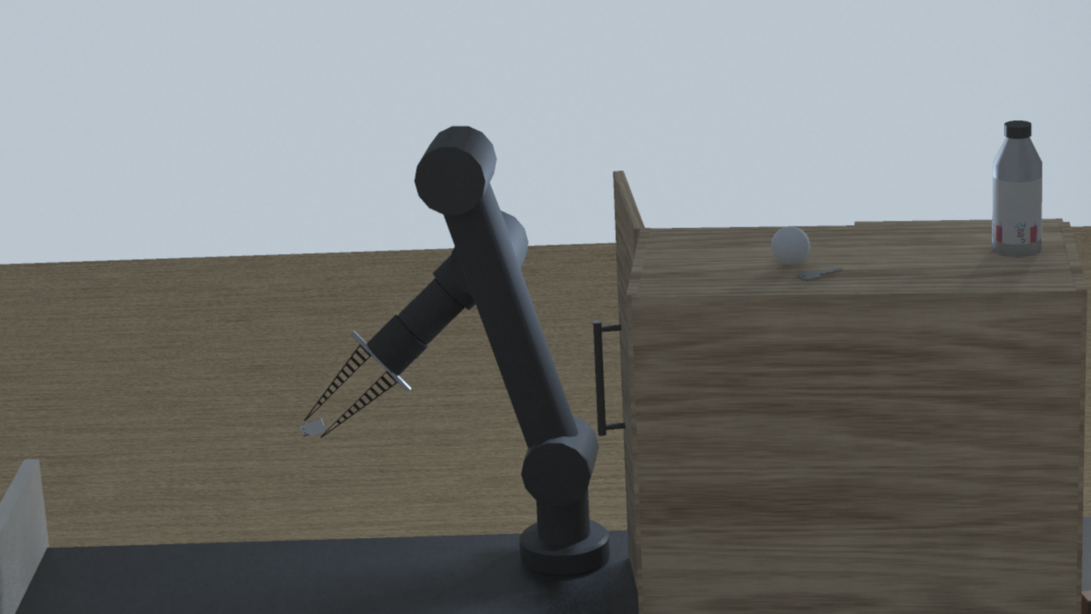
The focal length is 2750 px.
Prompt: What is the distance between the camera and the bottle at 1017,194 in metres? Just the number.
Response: 3.02

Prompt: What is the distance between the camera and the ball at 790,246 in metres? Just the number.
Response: 3.03

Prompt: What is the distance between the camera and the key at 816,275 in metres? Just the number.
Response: 3.01

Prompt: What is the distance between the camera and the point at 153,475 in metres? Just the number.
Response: 6.35

